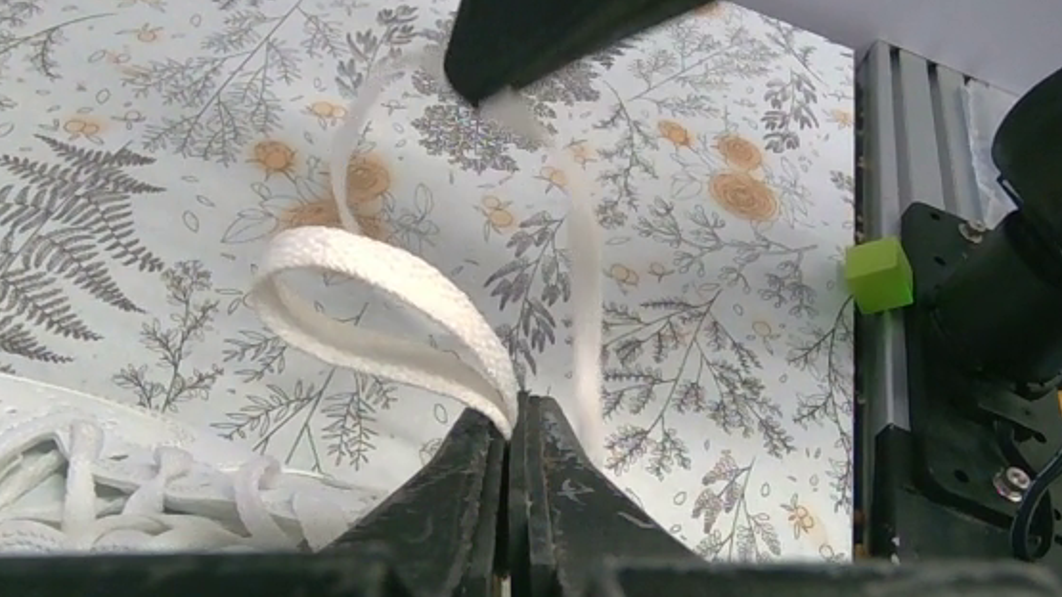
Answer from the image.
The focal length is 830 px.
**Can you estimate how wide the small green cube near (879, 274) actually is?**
2.9 cm

